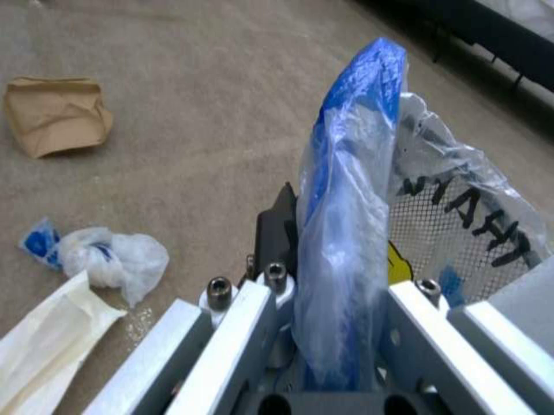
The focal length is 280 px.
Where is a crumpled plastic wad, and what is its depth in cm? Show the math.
Location: (113, 259)
Opposite edges: (38, 222), (159, 280)
Span in the image = √((159 - 38)² + (280 - 222)²) = 134 px
Physical span ≈ 18.3 cm
Depth = focal length × physical span / span in the image = 280 × 18.3 / 134 = 38.2 cm
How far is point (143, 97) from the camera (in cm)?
68.8
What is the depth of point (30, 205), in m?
0.43
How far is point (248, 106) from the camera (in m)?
0.82
